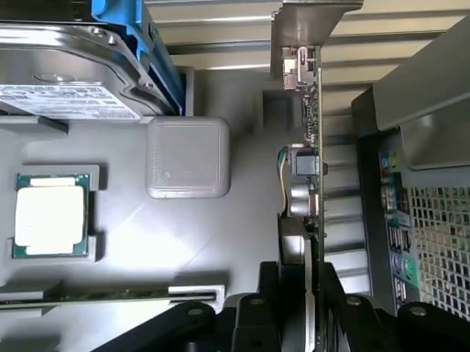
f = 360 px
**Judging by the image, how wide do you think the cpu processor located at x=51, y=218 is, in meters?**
0.045

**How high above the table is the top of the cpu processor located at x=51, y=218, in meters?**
0.015

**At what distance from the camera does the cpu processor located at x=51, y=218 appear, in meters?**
0.232

